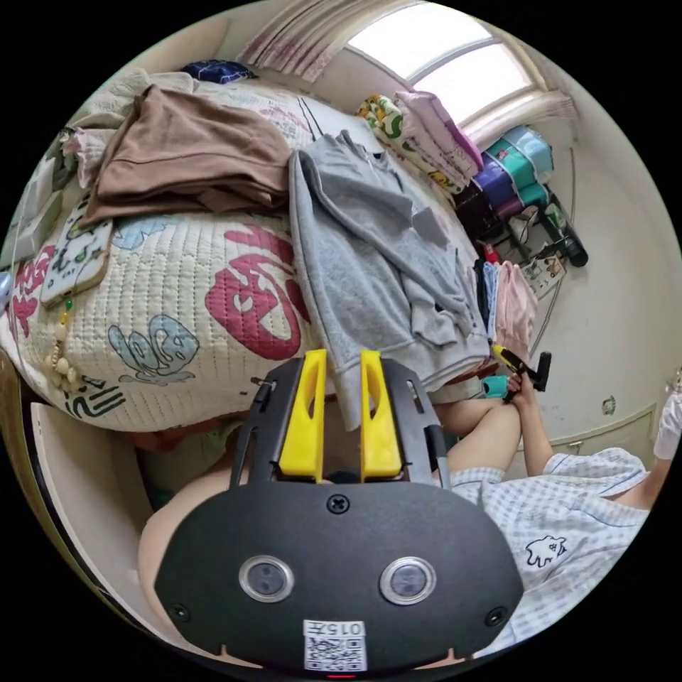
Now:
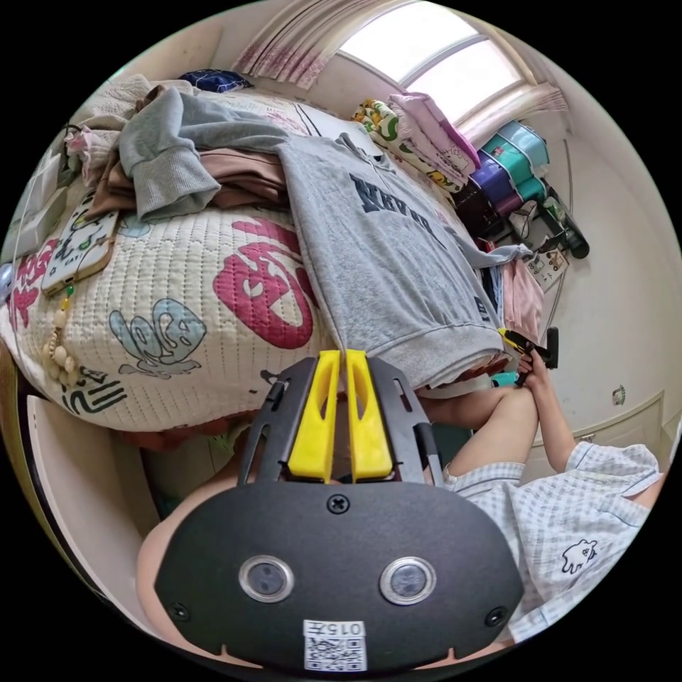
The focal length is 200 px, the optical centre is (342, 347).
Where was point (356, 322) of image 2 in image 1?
[341, 332]
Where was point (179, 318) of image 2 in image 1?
[174, 334]
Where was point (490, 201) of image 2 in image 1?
[491, 204]
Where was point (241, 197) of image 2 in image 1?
[234, 202]
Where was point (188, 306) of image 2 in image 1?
[182, 322]
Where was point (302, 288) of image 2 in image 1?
[291, 300]
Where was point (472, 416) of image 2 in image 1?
[459, 424]
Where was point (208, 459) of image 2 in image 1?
[200, 454]
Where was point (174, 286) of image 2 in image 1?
[168, 302]
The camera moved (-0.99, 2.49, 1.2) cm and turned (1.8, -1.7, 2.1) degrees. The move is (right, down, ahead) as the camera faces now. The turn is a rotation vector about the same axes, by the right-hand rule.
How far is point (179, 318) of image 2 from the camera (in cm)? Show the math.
Match in image 1: (174, 334)
Lens distortion: too large to triangulate
Depth ≈ 14.8 cm
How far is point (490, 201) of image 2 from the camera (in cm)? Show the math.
Match in image 1: (491, 204)
Lens distortion: too large to triangulate
Depth ≈ 154.9 cm
